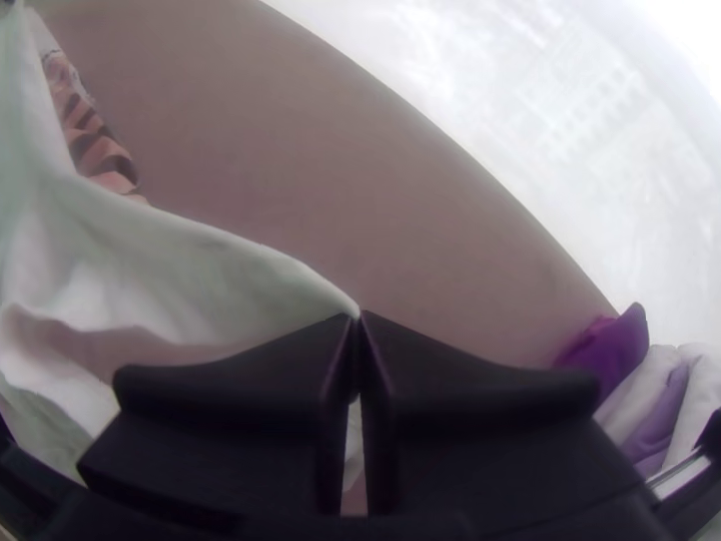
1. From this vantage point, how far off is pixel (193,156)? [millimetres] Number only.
209
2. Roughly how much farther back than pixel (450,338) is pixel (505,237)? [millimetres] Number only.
39
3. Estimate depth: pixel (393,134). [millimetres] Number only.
262
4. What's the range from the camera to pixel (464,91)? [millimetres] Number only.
311
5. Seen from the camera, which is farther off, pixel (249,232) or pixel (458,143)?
pixel (458,143)
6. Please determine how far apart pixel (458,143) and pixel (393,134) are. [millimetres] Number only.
63
